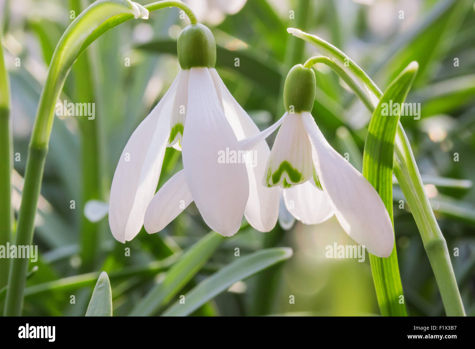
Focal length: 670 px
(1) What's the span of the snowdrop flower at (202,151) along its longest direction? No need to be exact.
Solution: 3 centimetres.
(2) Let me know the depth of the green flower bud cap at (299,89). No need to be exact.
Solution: 9 centimetres.
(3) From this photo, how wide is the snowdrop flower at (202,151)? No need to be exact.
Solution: 2 centimetres.
